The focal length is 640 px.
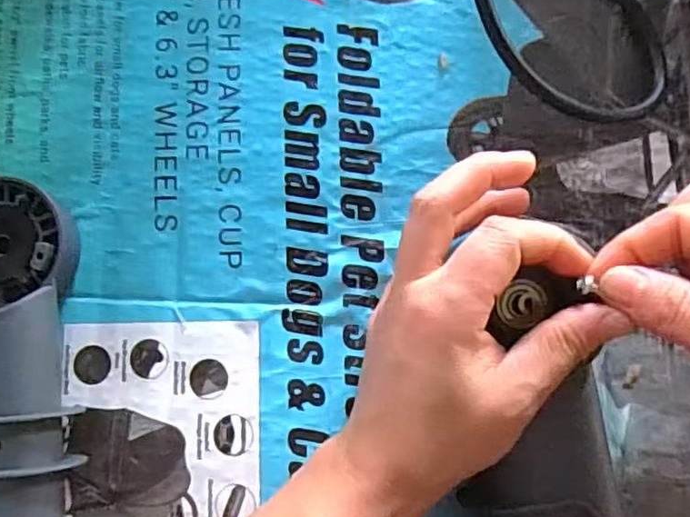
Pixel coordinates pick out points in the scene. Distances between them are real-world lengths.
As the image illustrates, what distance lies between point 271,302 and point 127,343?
7.5 cm

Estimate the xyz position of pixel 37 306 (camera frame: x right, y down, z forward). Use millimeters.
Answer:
(-143, 22, 278)

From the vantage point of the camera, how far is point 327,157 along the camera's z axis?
0.324m

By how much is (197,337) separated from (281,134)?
112mm

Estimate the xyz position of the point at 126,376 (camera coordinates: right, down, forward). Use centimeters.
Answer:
(-11.0, 5.9, 30.5)

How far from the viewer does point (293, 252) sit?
0.321 meters

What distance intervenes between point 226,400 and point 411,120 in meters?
0.168

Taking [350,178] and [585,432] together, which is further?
[350,178]

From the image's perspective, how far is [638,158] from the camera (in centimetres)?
33.4

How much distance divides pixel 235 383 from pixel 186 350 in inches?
1.18

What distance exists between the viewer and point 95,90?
0.323 metres

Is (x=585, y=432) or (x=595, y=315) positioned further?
(x=585, y=432)

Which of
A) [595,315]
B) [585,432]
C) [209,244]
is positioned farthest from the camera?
[209,244]

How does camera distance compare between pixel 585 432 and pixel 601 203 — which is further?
pixel 601 203

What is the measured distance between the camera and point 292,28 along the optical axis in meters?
0.330

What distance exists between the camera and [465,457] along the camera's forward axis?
0.822 feet

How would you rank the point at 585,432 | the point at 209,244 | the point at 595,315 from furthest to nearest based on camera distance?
1. the point at 209,244
2. the point at 585,432
3. the point at 595,315

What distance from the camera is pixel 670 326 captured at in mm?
238

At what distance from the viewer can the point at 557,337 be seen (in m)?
0.253

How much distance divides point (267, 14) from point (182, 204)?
0.109m

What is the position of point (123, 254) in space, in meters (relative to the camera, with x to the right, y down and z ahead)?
(-0.115, -0.002, 0.314)

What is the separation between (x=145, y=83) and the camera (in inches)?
12.77

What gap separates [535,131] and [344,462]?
0.188 meters
